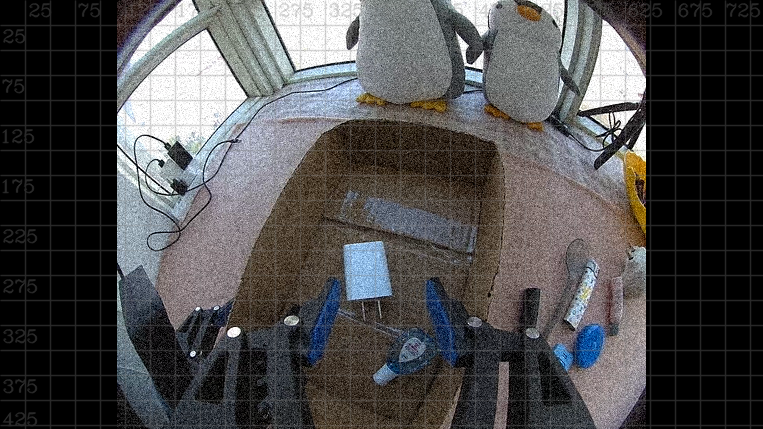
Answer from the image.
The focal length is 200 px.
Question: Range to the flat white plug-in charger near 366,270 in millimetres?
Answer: 161 mm

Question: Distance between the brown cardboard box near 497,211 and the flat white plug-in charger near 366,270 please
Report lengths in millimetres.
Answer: 110 mm

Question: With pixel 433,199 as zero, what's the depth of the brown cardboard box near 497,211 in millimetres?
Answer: -68 mm

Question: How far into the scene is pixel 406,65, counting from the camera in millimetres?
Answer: 217 mm

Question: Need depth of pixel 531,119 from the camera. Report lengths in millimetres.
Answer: 215 mm

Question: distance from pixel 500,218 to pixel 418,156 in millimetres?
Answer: 111 mm

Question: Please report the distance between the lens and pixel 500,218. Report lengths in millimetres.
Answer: 120 mm

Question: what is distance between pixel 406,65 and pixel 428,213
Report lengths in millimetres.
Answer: 215 mm

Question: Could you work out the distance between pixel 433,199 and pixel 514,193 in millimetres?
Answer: 97 mm

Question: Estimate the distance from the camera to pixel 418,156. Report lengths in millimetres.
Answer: 197 mm

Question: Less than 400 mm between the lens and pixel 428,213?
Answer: yep

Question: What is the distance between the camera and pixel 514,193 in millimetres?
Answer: 191 mm

